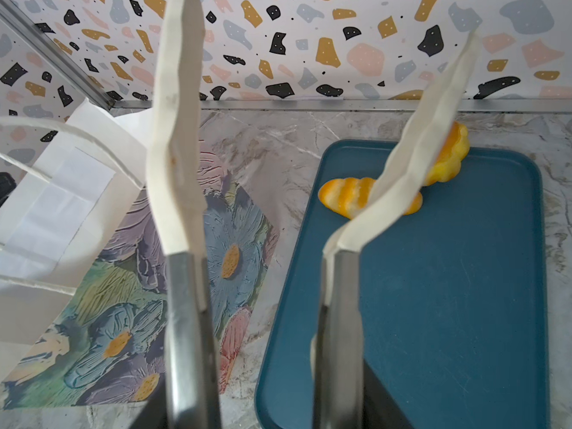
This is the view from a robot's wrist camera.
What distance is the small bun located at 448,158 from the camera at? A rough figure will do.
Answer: 0.35 meters.
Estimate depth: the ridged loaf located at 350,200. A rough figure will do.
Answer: 0.39 meters.
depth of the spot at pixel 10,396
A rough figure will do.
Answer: 0.16 meters.
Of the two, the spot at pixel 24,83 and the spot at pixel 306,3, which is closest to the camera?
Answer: The spot at pixel 306,3.
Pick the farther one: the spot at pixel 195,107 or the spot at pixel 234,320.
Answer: The spot at pixel 234,320.
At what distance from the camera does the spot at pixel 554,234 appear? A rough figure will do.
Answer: 0.34 meters.
